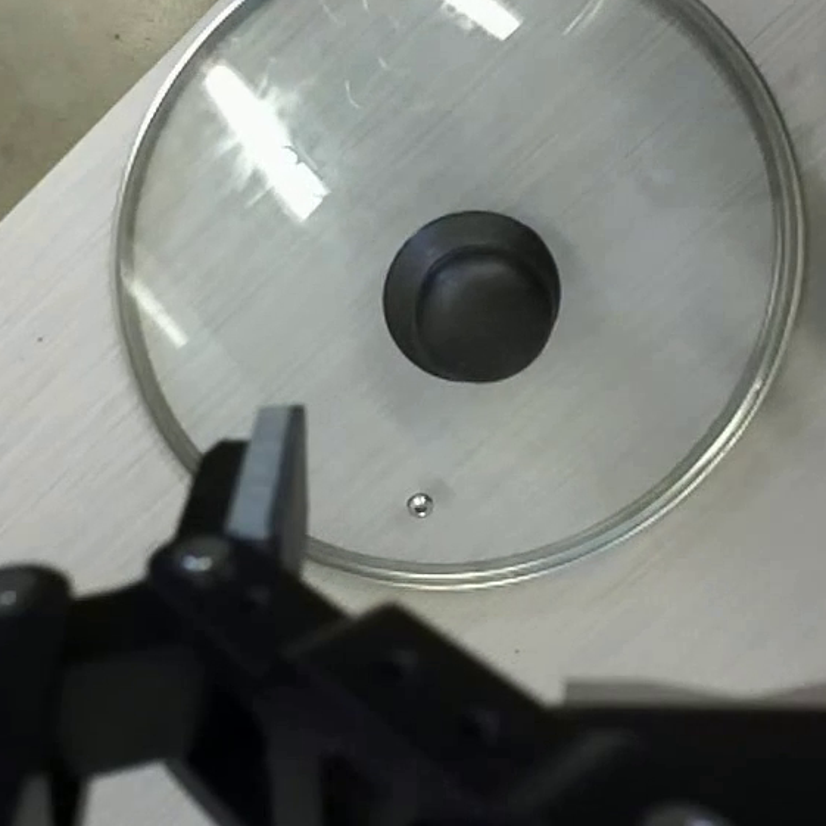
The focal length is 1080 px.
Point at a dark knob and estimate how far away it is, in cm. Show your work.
Location: (468, 298)
Endpoints: (383, 297), (558, 297)
Apparent size = 558 - 383 = 175 px
Real size: about 5.8 cm
Distance = focal length * real size / apparent size = 1080 * 5.8 / 175 = 35.8 cm
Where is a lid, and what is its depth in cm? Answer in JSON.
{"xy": [461, 214], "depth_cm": 35.7}
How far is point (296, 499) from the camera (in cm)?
14.4
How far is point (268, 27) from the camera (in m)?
0.370
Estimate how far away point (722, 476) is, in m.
0.431
